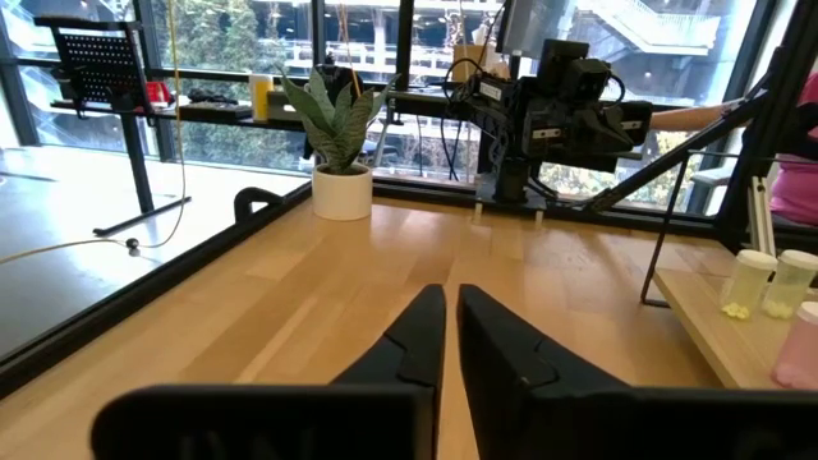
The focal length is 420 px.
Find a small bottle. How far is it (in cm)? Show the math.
Location: (754, 267)
Edge pixels: (731, 315), (760, 252)
Span in pixels = sqrt((760 - 731)**2 + (315 - 252)**2) = 69 px
True span ~ 6.4 cm
Depth = focal length * true span / span in pixels = 420 * 6.4 / 69 = 39.0 cm
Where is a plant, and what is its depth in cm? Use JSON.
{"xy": [336, 122], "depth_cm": 63.1}
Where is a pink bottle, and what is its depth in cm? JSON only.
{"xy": [796, 364], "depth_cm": 29.5}
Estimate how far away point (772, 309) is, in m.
0.386
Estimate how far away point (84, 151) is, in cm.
322.1
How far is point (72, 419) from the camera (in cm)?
28.9
